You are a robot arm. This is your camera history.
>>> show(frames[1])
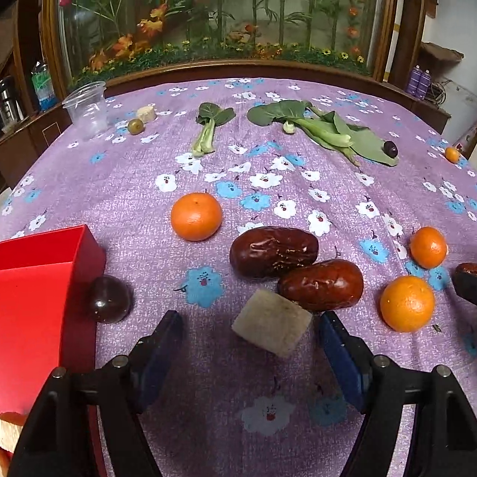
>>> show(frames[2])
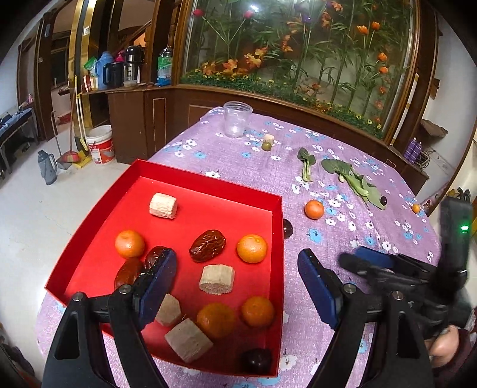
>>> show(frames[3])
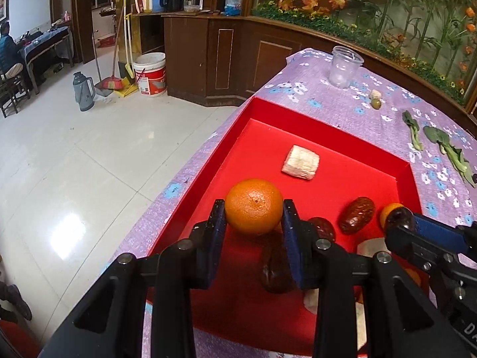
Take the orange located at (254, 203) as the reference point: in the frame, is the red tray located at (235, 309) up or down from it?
down
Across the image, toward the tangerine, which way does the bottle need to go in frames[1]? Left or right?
left
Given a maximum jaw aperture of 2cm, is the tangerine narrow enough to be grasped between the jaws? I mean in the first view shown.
no
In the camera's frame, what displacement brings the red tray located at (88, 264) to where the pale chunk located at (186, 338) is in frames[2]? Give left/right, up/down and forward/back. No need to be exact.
right: 13cm; down: 4cm; back: 4cm
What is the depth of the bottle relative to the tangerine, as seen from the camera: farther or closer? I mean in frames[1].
farther
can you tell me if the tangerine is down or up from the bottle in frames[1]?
down
